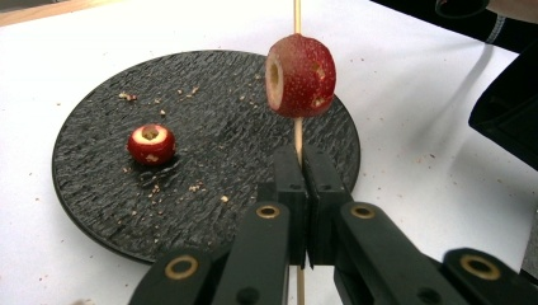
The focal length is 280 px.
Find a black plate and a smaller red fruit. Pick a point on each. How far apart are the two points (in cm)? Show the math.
Black plate: at (149, 210), depth ≈ 16.0 cm
Smaller red fruit: at (151, 139), depth ≈ 18.8 cm
Gap in the image plane ≈ 4.4 cm
Depth gap = 18.8 - 16.0 = 2.8 cm
Straight-line distance = √(gap in the image plane² + depth gap²) = √(4.4² + 2.8²) = 5.2 cm
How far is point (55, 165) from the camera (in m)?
0.16
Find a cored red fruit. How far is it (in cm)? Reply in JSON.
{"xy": [300, 62], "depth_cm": 7.9}
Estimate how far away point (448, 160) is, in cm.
22.8
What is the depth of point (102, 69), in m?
0.27
